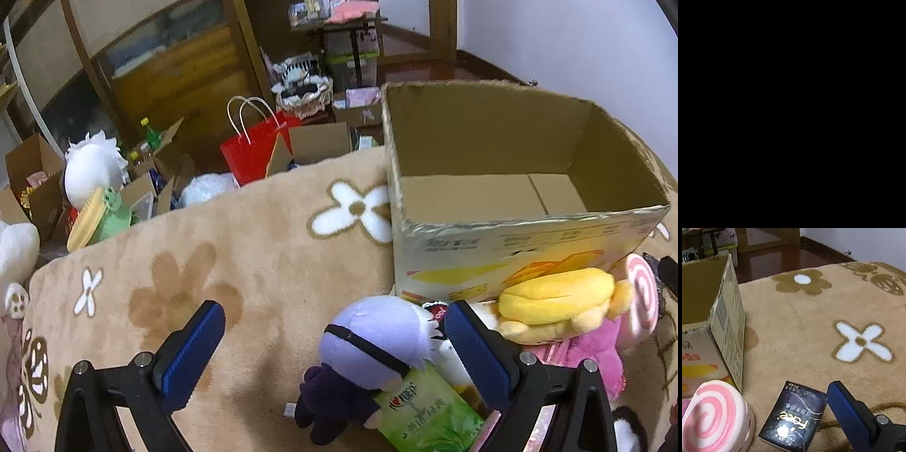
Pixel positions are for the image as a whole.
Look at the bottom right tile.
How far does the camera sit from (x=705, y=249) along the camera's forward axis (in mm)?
1150

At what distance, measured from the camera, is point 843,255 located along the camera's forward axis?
1469 millimetres

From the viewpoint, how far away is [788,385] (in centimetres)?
16.7

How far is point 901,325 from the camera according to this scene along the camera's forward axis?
0.253 meters

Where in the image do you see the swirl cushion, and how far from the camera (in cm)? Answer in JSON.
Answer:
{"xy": [716, 422], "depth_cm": 11.6}

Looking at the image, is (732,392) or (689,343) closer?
(689,343)

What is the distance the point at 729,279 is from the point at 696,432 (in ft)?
0.497

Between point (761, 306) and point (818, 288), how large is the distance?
4.56 inches

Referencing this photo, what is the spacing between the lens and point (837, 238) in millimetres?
1446

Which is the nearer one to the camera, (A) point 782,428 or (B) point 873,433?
(B) point 873,433

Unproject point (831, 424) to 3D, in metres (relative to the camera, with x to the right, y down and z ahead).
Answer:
(0.042, 0.085, 0.164)

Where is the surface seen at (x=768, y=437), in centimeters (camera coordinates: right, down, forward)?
(-1.8, 8.4, 13.6)

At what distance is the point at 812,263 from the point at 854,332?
1.490 m

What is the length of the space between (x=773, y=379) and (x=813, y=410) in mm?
65

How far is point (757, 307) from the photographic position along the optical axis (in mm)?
286

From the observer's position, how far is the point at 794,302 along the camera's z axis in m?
0.293

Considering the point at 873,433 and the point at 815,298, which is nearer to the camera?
the point at 873,433

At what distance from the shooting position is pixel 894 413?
0.167m
